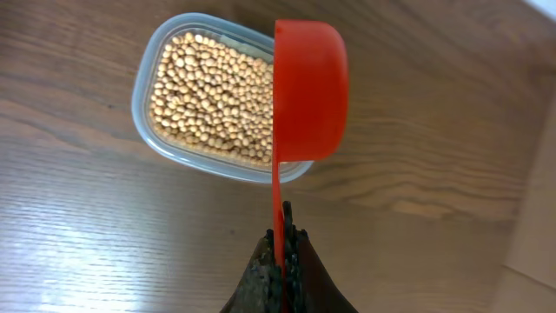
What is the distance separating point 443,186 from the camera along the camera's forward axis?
42.5cm

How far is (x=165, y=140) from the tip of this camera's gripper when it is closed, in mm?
164

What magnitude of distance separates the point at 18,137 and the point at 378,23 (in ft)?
1.310

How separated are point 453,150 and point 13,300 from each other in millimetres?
555

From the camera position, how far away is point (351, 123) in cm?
35.7

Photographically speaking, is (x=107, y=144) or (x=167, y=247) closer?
(x=107, y=144)

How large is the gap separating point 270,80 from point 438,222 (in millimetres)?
351

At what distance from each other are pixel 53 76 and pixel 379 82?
351mm

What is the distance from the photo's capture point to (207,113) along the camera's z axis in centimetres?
24.6

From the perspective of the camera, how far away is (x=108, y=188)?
0.275m

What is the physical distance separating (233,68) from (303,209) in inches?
7.48

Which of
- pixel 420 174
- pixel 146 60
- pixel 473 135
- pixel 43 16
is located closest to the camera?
pixel 146 60

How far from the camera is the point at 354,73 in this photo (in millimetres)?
349

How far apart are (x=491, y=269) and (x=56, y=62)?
2.240ft

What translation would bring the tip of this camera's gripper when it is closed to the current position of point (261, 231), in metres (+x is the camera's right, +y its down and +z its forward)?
(-0.017, 0.056, 0.240)

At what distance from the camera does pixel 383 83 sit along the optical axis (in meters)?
0.365

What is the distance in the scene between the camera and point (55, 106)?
251 mm

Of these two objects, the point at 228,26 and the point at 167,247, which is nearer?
the point at 228,26

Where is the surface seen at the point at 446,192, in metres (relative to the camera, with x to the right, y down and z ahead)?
(0.263, 0.057, 0.429)

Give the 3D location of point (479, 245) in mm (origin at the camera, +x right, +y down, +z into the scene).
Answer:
(345, 153, 471)

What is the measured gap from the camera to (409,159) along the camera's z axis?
1.299 ft

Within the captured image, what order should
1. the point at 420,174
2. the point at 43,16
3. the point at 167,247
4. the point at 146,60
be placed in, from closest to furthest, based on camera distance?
the point at 146,60
the point at 43,16
the point at 167,247
the point at 420,174

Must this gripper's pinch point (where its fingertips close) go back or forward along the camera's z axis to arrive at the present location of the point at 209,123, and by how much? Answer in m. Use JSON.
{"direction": "forward", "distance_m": 0.153}

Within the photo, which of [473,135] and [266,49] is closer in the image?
[266,49]

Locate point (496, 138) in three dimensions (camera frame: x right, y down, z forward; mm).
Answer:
(358, -27, 451)

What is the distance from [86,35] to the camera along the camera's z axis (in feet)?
0.826

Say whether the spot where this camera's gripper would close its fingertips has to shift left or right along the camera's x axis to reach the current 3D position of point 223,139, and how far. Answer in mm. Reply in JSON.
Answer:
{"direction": "left", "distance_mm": 48}
